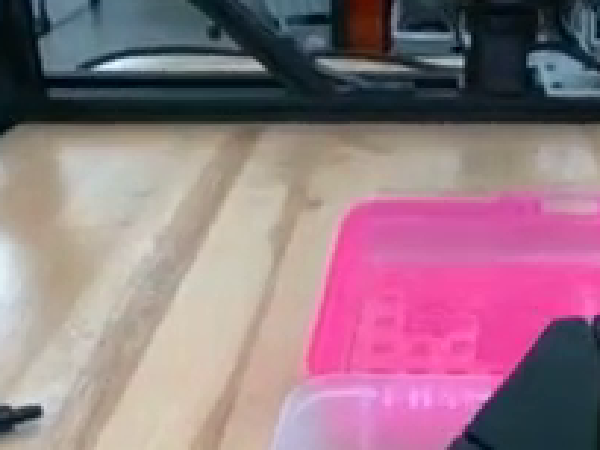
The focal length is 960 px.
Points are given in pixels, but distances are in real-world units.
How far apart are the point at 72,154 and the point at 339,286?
305 millimetres

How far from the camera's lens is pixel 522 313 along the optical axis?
1.388ft

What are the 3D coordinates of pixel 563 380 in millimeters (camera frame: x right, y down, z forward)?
(24, 14, 84)

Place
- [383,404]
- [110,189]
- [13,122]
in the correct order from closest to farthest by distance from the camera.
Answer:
[383,404] < [110,189] < [13,122]

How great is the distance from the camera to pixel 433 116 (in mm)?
697

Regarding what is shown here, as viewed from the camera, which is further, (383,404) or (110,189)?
(110,189)

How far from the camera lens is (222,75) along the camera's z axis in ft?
2.469

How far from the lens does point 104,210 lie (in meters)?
0.589

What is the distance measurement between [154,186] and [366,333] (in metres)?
0.244

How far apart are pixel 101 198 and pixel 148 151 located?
0.074 m

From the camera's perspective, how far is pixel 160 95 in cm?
73.3

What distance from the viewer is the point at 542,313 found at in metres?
0.426

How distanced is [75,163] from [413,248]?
0.949ft

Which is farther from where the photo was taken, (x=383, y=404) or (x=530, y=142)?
(x=530, y=142)

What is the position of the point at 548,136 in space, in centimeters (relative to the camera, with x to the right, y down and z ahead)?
(17.5, -6.2, 65.3)

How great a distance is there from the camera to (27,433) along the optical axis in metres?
0.398

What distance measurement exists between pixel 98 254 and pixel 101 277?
0.028 meters

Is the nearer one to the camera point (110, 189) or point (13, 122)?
point (110, 189)

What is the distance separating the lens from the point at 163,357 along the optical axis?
44.0 cm

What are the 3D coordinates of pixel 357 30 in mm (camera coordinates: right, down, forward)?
(156, -510, 2507)

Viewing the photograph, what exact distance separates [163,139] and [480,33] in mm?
236

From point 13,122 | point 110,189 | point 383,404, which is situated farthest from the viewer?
point 13,122

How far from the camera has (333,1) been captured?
251.3 centimetres
